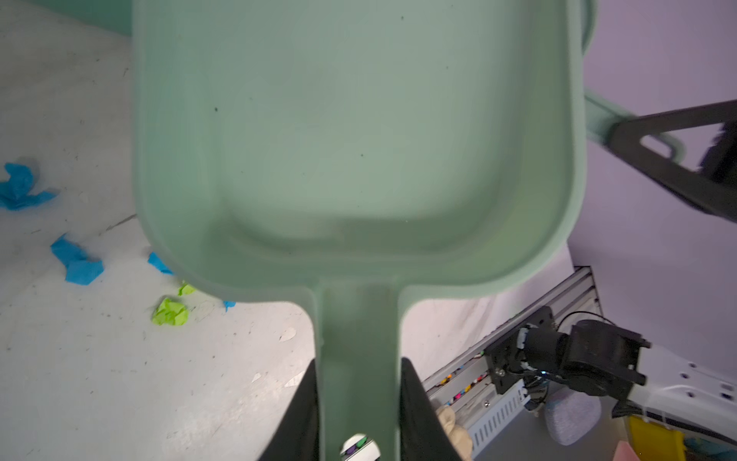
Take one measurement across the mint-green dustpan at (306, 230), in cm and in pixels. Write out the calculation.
Actual size ≈ 12.7 cm
Endpoints: (144, 230), (570, 230)
Apparent size = 570 - 144 = 426 px
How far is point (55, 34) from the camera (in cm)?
21.8
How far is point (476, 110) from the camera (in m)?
0.099
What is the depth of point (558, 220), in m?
0.078
